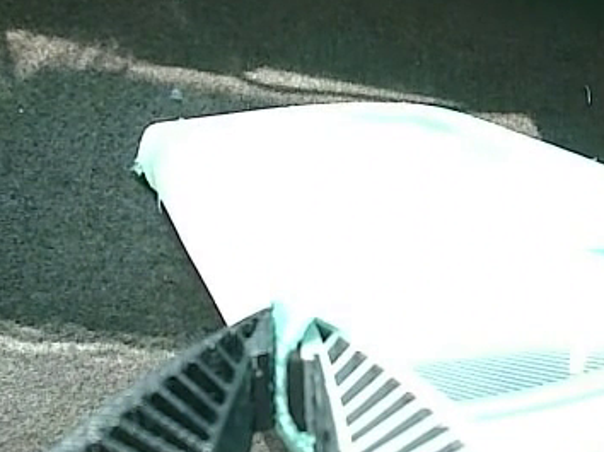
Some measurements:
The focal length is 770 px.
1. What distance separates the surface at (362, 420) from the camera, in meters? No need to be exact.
~0.11m.
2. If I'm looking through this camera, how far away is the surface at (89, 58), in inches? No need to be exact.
~11in.
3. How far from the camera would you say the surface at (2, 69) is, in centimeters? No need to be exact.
~28cm.
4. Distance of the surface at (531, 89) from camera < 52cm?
Yes.
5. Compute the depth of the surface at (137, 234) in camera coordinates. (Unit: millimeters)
~271mm.
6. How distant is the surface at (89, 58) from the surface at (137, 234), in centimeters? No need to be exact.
~6cm.
